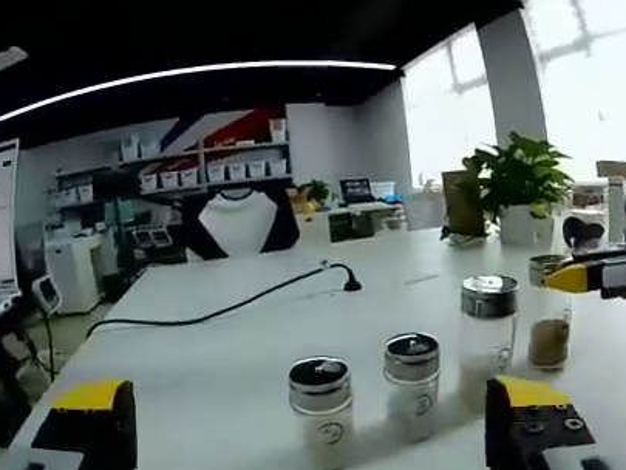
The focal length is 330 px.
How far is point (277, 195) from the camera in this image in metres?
1.35

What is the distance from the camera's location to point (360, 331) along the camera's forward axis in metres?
0.47

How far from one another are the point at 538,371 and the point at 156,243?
15.667 feet

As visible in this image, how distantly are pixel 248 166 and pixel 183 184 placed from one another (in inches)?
42.48

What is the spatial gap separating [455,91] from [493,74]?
2.305ft

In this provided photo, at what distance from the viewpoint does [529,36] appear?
1.92 m

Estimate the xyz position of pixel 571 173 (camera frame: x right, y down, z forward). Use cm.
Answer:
(203.7, -49.4, 194.0)

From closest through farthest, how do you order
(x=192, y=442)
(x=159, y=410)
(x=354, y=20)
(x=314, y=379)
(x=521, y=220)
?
(x=314, y=379), (x=192, y=442), (x=159, y=410), (x=521, y=220), (x=354, y=20)

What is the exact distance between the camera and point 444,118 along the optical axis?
3.44m

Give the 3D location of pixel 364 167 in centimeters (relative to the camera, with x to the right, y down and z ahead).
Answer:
(88.2, -116.6, 550.9)

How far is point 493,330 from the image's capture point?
0.765ft

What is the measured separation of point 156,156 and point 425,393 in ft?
17.43

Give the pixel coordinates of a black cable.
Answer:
(210, 314)

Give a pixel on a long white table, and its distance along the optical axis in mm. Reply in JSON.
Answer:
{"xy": [272, 337], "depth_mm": 471}

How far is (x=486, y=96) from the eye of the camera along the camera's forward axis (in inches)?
106.74

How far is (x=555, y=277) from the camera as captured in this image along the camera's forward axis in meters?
0.25

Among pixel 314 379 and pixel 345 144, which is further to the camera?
pixel 345 144

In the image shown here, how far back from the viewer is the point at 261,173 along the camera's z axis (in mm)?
5080

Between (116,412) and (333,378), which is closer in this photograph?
(116,412)

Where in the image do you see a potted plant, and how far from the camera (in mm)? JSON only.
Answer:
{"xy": [520, 183], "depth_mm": 845}
